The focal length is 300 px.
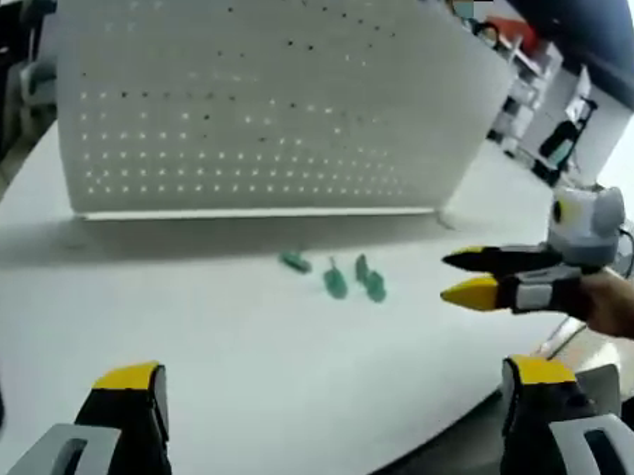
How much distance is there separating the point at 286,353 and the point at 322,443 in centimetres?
10.5

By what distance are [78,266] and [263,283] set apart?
0.246 m

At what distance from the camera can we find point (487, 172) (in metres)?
1.100

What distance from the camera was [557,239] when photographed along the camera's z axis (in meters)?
0.218

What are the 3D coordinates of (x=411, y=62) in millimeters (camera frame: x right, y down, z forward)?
(131, -246, 355)

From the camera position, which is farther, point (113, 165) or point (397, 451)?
point (113, 165)

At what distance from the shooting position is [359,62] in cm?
33.4

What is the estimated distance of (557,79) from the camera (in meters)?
3.349

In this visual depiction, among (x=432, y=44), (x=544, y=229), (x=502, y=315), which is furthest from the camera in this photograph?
(x=544, y=229)

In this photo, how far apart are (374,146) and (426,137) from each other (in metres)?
0.106

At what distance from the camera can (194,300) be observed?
1.036 ft

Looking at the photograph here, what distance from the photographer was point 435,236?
0.568 meters

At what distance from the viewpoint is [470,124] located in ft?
1.591

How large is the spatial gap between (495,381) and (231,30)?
1.819 ft

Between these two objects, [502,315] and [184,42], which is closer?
[184,42]

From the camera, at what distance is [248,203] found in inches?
17.09

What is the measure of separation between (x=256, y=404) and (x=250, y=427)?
2.6cm

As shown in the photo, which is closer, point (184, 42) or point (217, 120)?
point (184, 42)

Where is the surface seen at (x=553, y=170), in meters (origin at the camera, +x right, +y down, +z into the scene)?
(1.746, -0.480, 1.671)

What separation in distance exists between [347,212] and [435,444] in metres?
0.398

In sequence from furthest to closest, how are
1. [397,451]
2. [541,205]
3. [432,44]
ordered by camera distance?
[541,205], [432,44], [397,451]

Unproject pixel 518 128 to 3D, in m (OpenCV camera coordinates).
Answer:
(3.041, -1.637, 3.579)

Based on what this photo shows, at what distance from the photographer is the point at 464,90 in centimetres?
42.3
